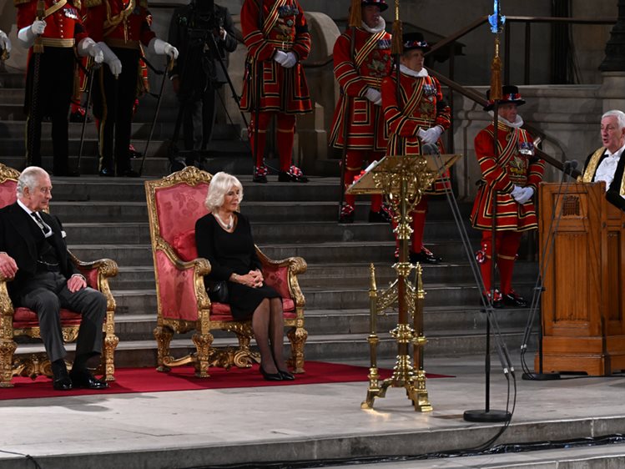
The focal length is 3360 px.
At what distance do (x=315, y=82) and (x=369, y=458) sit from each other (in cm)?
1714

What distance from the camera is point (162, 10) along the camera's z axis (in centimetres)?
3304

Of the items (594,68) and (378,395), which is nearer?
(378,395)

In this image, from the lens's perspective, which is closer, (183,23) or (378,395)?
(378,395)

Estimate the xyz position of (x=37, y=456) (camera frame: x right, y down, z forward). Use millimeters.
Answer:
(-1140, 917, 13899)

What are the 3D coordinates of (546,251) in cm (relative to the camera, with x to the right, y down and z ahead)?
(139, 10, 1988)

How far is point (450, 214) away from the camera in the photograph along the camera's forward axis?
27.1 m

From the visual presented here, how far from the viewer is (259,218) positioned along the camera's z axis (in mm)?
25301

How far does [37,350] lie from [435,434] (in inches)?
198

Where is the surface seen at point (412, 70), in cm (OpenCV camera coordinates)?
(73, -120, 2448)

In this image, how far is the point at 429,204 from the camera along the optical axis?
27306mm

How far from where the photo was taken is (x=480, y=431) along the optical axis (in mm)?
15815

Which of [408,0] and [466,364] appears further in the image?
[408,0]

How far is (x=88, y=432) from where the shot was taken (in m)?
15.3

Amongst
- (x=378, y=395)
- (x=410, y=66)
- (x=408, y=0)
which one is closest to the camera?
(x=378, y=395)

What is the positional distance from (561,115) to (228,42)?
9.92 ft

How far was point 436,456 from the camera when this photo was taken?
15.5 meters

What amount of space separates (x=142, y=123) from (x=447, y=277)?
7.06 metres

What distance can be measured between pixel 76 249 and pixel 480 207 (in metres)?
3.14

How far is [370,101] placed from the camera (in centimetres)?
2608

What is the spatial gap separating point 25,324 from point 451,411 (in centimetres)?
286

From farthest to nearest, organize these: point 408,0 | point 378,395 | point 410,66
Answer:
point 408,0 > point 410,66 > point 378,395

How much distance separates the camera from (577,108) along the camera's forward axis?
85.7 feet
